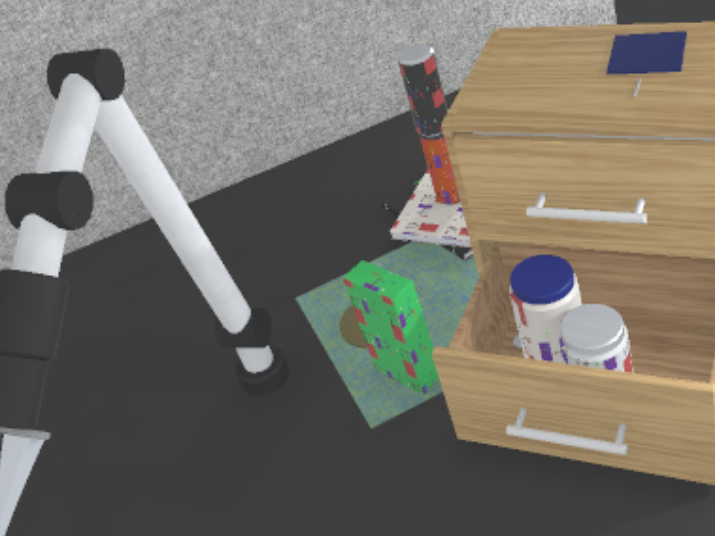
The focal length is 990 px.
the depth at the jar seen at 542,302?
116.6 cm
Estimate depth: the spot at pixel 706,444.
106.1 cm
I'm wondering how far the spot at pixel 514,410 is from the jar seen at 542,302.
12.8 cm
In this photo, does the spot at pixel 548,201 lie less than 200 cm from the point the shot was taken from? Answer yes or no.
yes
